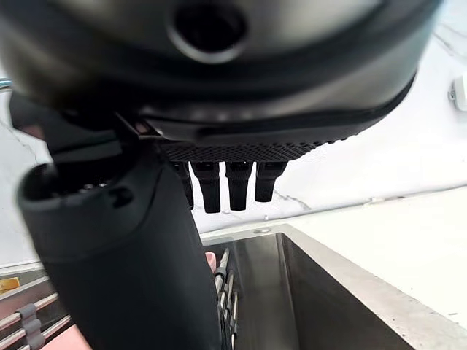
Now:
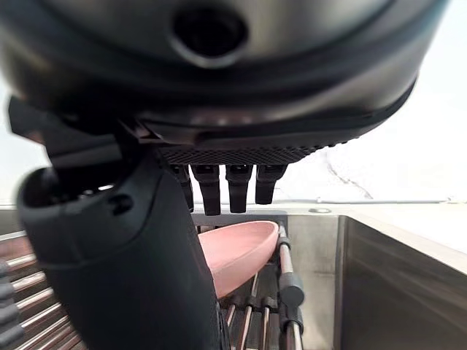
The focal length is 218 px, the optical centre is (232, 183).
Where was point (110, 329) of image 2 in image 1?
on the gripper
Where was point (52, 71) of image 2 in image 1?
on the gripper
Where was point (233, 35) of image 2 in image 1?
on the gripper
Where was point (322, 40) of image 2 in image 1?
on the gripper
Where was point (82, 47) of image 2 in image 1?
on the gripper
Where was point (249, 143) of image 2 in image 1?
on the gripper
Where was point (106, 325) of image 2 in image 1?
on the gripper
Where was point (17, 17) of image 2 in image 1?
on the gripper
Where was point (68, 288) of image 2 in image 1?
on the gripper
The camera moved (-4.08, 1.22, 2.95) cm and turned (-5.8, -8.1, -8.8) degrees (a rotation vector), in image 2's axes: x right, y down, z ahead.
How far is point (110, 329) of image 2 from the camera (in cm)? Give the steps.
Same point in image 1: it moves with the camera, so can't triangulate
Depth by eye: about 5.2 cm
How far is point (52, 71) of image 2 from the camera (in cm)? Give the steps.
Same point in image 1: it moves with the camera, so can't triangulate
Depth by eye: about 4.3 cm
